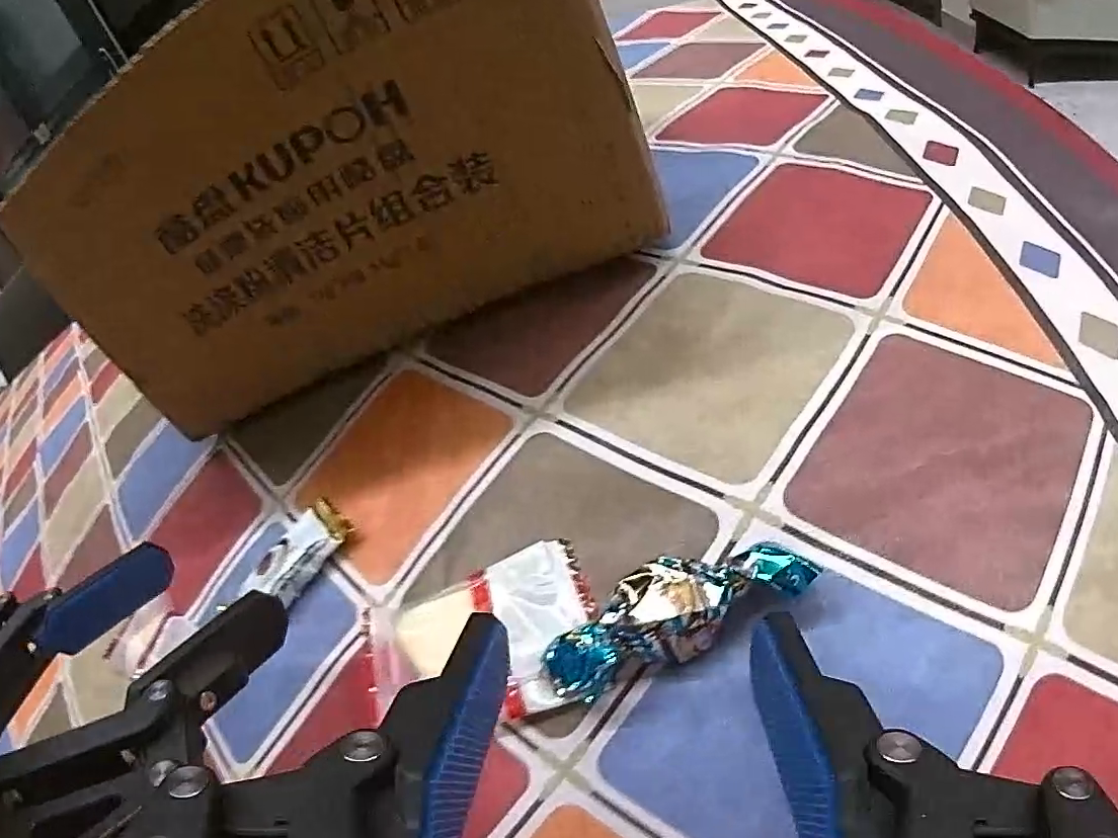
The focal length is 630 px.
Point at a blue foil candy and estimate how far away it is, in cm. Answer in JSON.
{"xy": [680, 607], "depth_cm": 12.4}
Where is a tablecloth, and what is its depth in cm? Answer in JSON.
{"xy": [933, 459], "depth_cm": 14.2}
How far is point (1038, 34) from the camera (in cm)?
128.9
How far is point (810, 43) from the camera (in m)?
0.310
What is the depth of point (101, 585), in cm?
14.2
